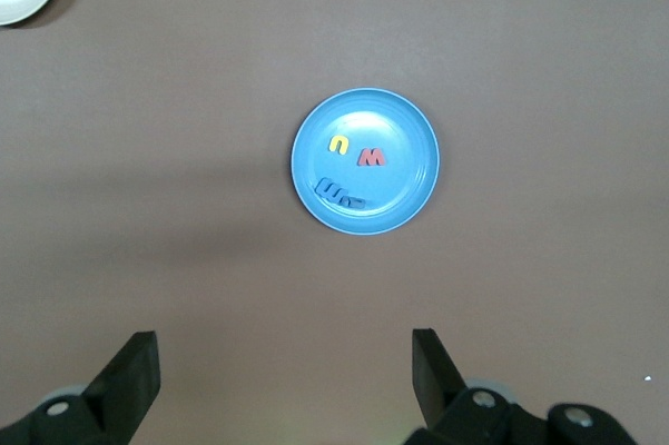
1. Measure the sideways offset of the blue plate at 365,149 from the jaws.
Right by 8.4 cm
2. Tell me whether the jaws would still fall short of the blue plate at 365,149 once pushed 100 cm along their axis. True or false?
False
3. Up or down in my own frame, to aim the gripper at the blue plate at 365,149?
Up
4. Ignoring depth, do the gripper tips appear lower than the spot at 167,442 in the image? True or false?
False
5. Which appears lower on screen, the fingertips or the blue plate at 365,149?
The fingertips
